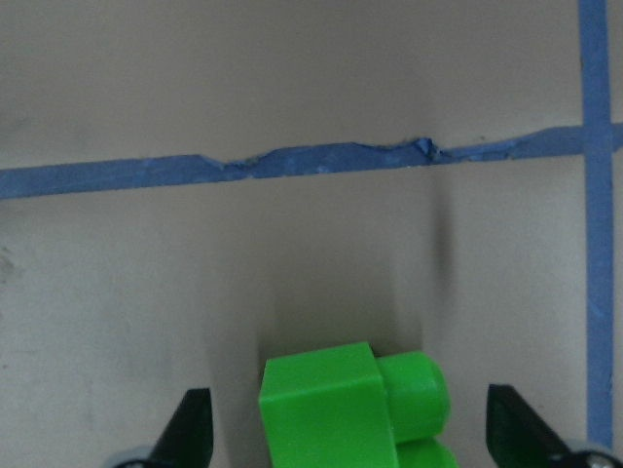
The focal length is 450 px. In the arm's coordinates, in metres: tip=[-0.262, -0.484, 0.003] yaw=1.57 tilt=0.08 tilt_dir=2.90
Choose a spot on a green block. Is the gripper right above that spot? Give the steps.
Green block: pixel (321, 409)
Where the gripper would land: (346, 397)
Gap right in the image ≈ -0.009 m
Gap up in the image ≈ 0.006 m (measured in the arm's xy plane; from this camera angle, the point appears below the landing spot)
Image right, in the arm's axes = (cos(yaw), sin(yaw)) = (cos(1.57), sin(1.57)) = (0.001, 1.000)
Image up, in the arm's axes = (-sin(yaw), cos(yaw)) = (-1.000, 0.001)
Move = gap right · image right + gap up · image up = -0.009 · (0.001, 1.000) + 0.006 · (-1.000, 0.001) = (-0.006, -0.009) m
Goal = tip + move = (-0.262, -0.484) + (-0.006, -0.009) = (-0.268, -0.493) m
Distance to move = √((-0.006)² + (-0.009)²) = 0.011 m
Lined up (within 0.02 m)? 0.011 < 0.02, so yes
